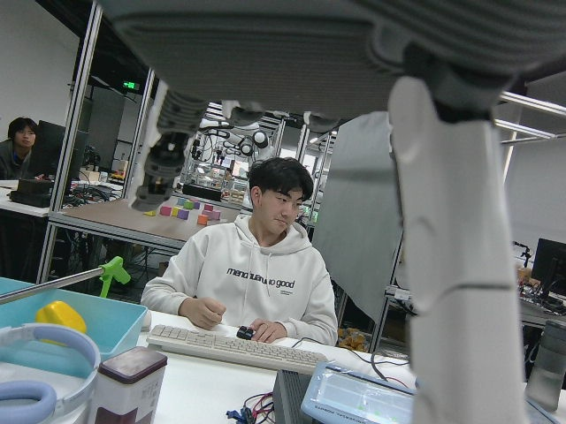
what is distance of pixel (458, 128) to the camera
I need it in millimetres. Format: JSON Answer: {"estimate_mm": 71}
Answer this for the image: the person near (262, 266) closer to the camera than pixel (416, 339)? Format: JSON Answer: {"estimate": false}
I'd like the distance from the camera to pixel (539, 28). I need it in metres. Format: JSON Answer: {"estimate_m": 0.064}
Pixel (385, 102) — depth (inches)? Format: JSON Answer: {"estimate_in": 3.8}
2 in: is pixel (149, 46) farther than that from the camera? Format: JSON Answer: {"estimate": true}
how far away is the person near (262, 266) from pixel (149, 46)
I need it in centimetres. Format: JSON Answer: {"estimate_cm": 132.2}
